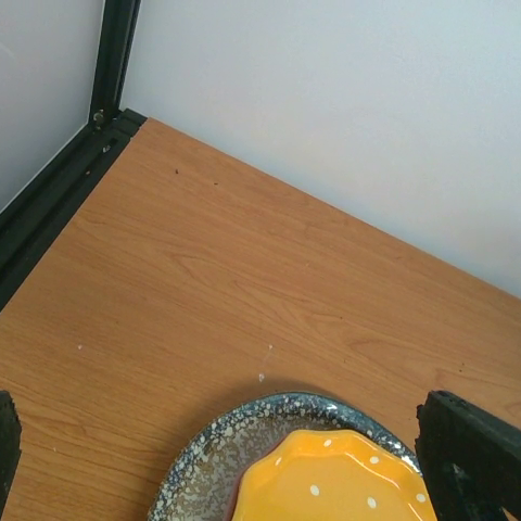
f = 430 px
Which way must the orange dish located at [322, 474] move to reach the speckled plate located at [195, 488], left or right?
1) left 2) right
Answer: 1
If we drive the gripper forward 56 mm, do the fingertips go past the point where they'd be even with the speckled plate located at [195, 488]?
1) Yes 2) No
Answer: 2
